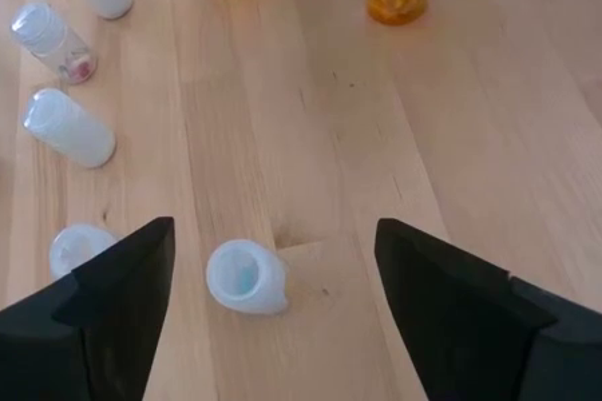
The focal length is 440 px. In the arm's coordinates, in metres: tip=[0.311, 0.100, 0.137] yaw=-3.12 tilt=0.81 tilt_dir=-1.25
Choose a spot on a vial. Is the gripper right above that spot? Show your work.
Vial: at (47, 38)
Where the gripper would land: (340, 295)
Offset right in the picture ~ -0.180 m
Offset up in the picture ~ 0.172 m
Picture right, in the arm's axes = (cos(yaw), sin(yaw)) = (cos(-3.12), sin(-3.12)) = (-1.000, -0.022)
Picture up, in the arm's axes = (-sin(yaw), cos(yaw)) = (0.022, -1.000)
Move = offset right * picture right + offset up * picture up = -0.180 * (-1.000, -0.022) + 0.172 * (0.022, -1.000) = (0.184, -0.168) m
Goal = tip + move = (0.311, 0.100) + (0.184, -0.168) = (0.495, -0.068) m
Distance to move = sqrt(0.184**2 + (-0.168)**2) = 0.249 m
Lined up (within 0.02 m)? 0.249 >= 0.02, so no
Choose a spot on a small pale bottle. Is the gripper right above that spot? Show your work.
Small pale bottle: at (59, 122)
Where the gripper would land: (340, 295)
Offset right in the picture ~ -0.154 m
Offset up in the picture ~ 0.099 m
Picture right, in the arm's axes = (cos(yaw), sin(yaw)) = (cos(-3.12), sin(-3.12)) = (-1.000, -0.022)
Picture up, in the arm's axes = (-sin(yaw), cos(yaw)) = (0.022, -1.000)
Move = offset right * picture right + offset up * picture up = -0.154 * (-1.000, -0.022) + 0.099 * (0.022, -1.000) = (0.156, -0.096) m
Goal = tip + move = (0.311, 0.100) + (0.156, -0.096) = (0.467, 0.004) m
Distance to move = sqrt(0.156**2 + (-0.096)**2) = 0.183 m
Lined up (within 0.02 m)? 0.183 >= 0.02, so no
